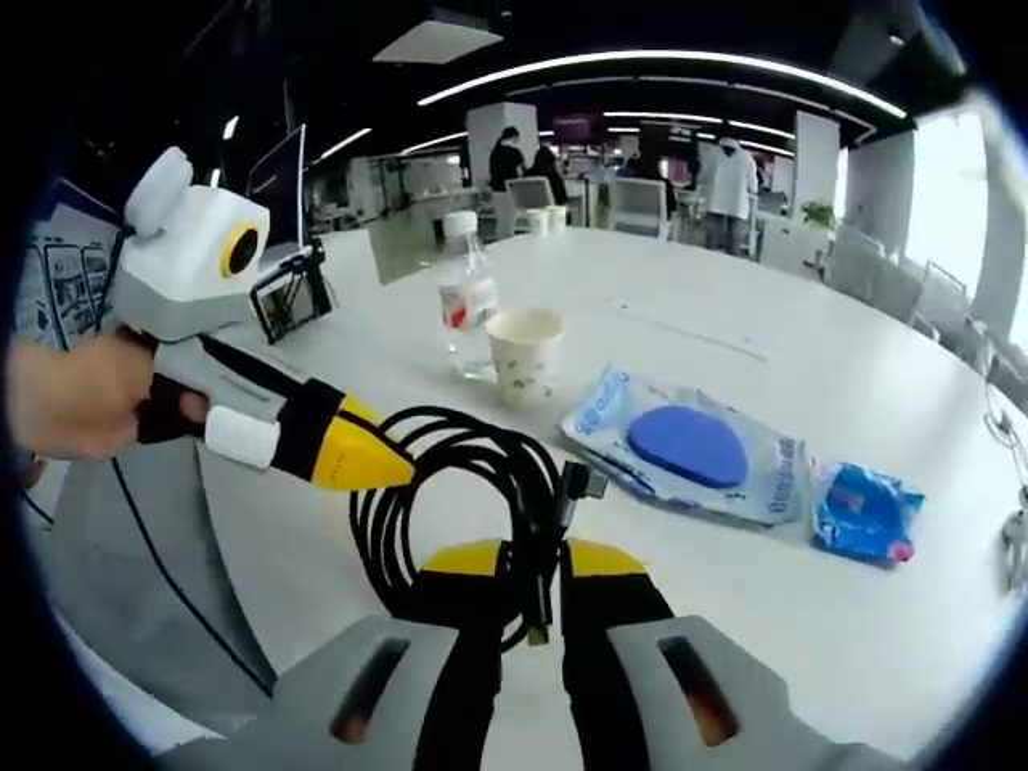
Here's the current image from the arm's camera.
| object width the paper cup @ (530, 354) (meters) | 0.057 |
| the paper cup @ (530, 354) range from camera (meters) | 0.276 |
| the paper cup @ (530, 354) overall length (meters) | 0.093 |
